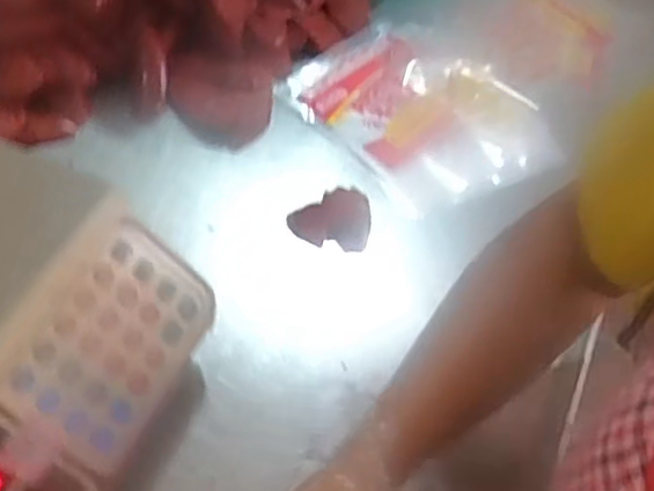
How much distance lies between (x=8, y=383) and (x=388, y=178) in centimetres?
34.8

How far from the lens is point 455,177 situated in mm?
647

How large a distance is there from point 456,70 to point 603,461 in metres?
0.51

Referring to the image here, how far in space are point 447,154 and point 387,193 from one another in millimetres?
75

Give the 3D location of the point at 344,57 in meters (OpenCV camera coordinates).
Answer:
(0.016, -0.178, 0.724)

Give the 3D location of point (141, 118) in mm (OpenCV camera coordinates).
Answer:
(-159, -109, 649)

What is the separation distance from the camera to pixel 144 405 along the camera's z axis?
0.44m

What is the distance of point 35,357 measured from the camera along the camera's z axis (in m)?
0.41

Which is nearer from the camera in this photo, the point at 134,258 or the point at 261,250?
the point at 134,258

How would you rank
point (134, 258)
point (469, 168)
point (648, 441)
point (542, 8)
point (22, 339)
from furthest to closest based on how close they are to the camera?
point (542, 8) → point (469, 168) → point (134, 258) → point (22, 339) → point (648, 441)

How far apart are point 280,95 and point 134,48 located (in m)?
0.13

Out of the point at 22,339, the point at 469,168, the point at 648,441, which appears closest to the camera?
the point at 648,441

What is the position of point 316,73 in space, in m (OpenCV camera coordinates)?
(-0.010, -0.159, 0.705)

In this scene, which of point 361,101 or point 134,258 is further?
point 361,101

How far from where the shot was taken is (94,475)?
1.339ft

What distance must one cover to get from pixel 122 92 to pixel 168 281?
0.832 ft

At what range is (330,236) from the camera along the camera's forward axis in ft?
1.91

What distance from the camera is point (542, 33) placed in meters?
0.84

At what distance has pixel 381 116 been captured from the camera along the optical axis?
2.258 feet

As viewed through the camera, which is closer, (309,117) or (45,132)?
(45,132)

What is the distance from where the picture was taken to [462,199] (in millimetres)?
637

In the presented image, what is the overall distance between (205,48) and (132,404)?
0.36m

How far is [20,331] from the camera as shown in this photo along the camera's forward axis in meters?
0.40
